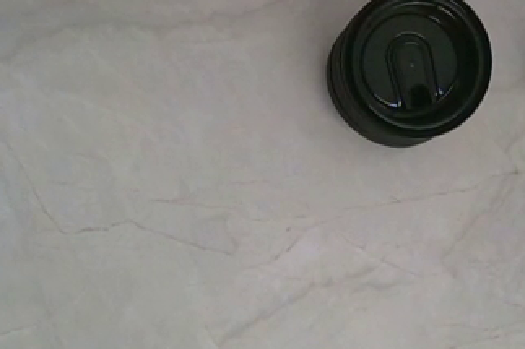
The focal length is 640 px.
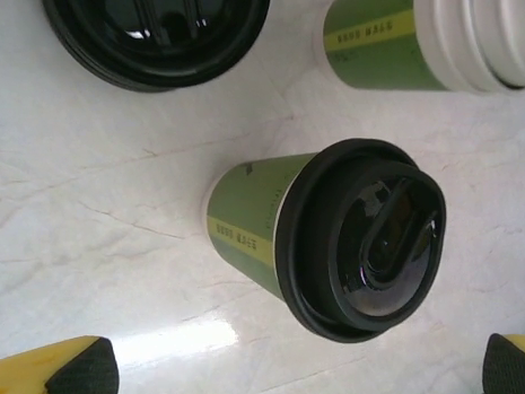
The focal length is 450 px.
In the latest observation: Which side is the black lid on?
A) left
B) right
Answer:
A
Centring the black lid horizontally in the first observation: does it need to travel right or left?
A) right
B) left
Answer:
B
